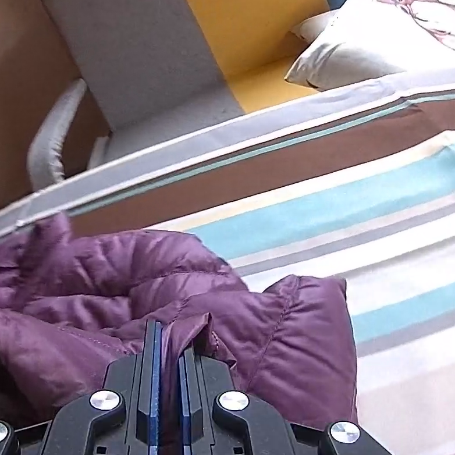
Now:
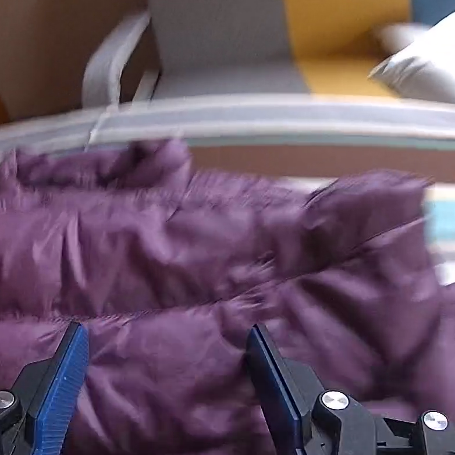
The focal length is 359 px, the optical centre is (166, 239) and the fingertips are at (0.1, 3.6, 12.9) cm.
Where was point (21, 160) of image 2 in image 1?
out of view
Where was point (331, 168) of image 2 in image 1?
[202, 197]
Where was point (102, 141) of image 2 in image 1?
[27, 222]
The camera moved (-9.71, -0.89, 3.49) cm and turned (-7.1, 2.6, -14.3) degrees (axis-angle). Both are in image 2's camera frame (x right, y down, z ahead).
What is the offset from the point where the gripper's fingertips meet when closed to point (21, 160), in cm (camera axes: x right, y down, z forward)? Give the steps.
Same point in image 1: out of view, so can't triangulate
Depth by eye ≈ 28.2 cm
Right of the camera ≈ -12.3 cm
Down from the camera ≈ -6.7 cm
From the fingertips = (right, down, depth) - fingertips = (-12.3, -6.7, 28.2) - (0.1, 3.6, 12.9) = (-12.4, -10.3, 15.3) cm
Between the fingers? no
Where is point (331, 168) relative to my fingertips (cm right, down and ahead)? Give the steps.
Same point in image 1: (202, 197)
Lens distortion: too large to triangulate
Depth by eye ≈ 25.1 cm
Right of the camera ≈ 12.7 cm
Down from the camera ≈ -5.5 cm
From the fingertips = (right, down, depth) - fingertips = (12.7, -5.5, 25.1) - (0.1, 3.6, 12.9) = (12.6, -9.1, 12.2) cm
Between the fingers? no
